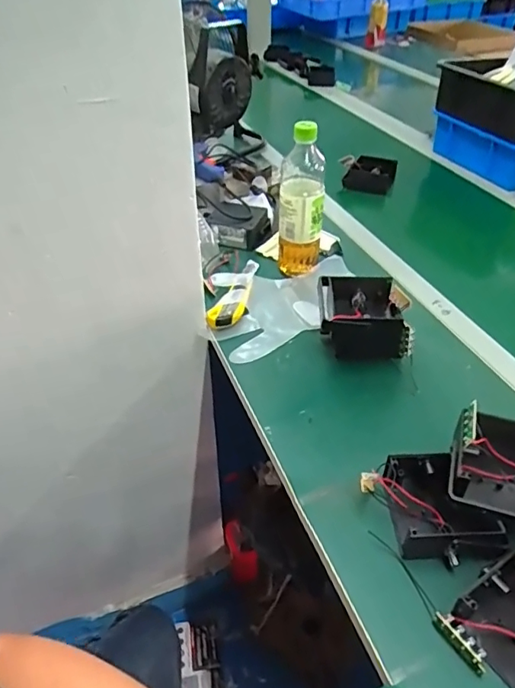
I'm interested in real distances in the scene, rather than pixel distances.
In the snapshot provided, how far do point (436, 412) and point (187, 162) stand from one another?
38.3 cm

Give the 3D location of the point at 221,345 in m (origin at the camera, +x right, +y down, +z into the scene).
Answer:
(-0.048, 0.002, 0.681)

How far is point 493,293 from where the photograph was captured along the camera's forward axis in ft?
3.788

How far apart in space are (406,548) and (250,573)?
2.439 feet

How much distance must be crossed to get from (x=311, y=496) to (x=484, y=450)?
0.167 metres

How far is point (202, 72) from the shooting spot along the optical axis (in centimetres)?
105.0

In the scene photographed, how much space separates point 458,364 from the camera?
63.3 centimetres

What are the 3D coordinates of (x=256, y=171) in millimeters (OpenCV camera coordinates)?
(-2, -334, 1002)

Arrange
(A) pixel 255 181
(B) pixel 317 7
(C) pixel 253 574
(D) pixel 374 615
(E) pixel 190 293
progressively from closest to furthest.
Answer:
(D) pixel 374 615, (E) pixel 190 293, (A) pixel 255 181, (C) pixel 253 574, (B) pixel 317 7

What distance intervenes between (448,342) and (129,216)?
417 mm

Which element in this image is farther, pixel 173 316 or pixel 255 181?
pixel 255 181

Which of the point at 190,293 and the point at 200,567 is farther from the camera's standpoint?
the point at 200,567

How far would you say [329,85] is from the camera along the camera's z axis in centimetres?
159.8

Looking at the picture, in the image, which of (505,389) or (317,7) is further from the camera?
(317,7)

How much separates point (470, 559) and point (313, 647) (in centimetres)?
75.8

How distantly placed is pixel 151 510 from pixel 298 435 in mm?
431

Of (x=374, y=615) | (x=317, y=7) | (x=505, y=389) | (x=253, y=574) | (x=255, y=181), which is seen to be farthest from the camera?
(x=317, y=7)

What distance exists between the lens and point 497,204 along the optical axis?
1.061 m

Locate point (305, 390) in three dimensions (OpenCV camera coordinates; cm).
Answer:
(5.7, 5.5, 61.1)

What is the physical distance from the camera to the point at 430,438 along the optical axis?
55.5cm

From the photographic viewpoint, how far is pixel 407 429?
0.564m

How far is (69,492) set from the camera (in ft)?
2.612

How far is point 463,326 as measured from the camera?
72.9cm
